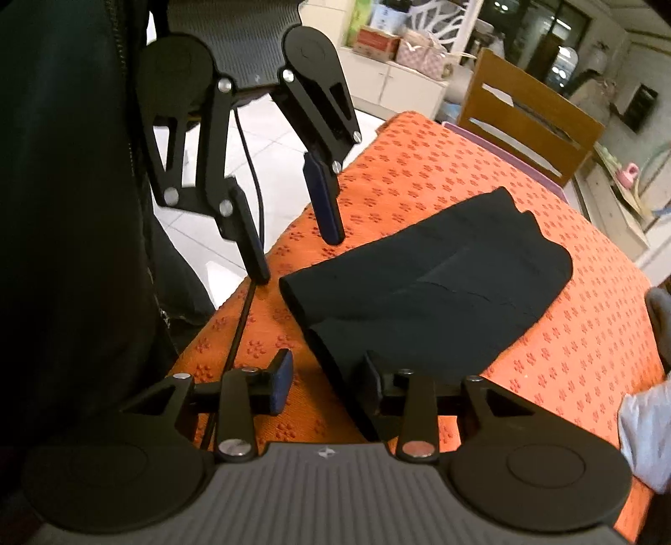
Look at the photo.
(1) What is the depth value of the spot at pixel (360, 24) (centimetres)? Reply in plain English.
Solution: From the look of it, the spot at pixel (360, 24) is 168 centimetres from the camera.
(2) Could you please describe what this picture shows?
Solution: Two dark robotic grippers are at a table with a patterned cover and a piece of folded fabric on it, in a room with a chair, cabinets and a tiled floor.
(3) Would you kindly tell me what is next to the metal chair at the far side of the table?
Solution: The chair there looks wooden, not metal.
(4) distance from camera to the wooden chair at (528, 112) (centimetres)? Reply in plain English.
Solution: Looking through the camera, the wooden chair at (528, 112) is about 68 centimetres away.
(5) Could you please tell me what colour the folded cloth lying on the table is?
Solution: The folded cloth is black.
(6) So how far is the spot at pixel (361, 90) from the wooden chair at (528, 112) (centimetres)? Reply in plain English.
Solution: A straight line from the spot at pixel (361, 90) to the wooden chair at (528, 112) would be 172 centimetres long.
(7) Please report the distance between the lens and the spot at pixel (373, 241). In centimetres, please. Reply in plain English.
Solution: The distance from the camera to the spot at pixel (373, 241) is 24 centimetres.
